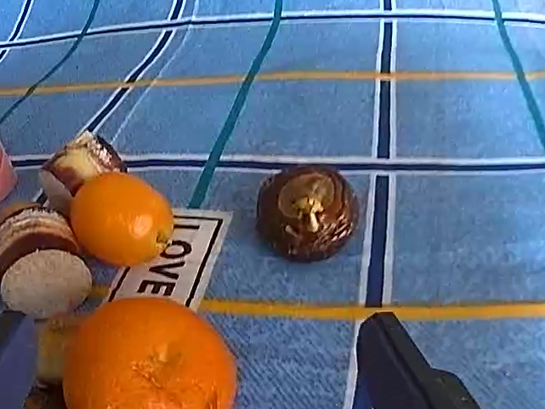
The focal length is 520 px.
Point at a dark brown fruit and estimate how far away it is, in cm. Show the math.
Location: (309, 224)
Edges: (255, 213), (359, 213)
Apparent span = 359 - 255 = 104 px
Real span ~ 3.8 cm
Distance = focal length * real span / apparent span = 520 * 3.8 / 104 = 19.0 cm
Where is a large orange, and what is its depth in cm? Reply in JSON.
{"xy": [151, 382], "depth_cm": 12.1}
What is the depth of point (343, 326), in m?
0.16
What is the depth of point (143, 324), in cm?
13.1
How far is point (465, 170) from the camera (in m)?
0.20
